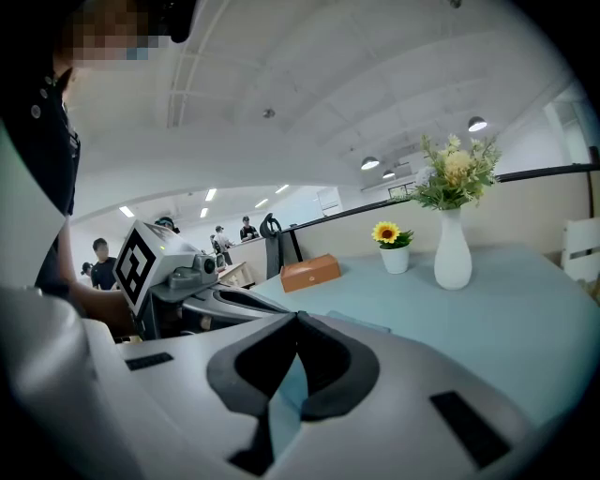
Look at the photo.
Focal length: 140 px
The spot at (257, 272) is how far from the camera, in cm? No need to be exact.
175 cm

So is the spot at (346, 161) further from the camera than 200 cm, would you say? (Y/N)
Y

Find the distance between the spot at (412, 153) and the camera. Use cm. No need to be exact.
396 cm

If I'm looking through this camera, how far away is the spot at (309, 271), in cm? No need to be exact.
56 cm

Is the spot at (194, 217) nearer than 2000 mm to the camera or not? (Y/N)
N

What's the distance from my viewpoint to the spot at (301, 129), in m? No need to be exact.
2.99 m

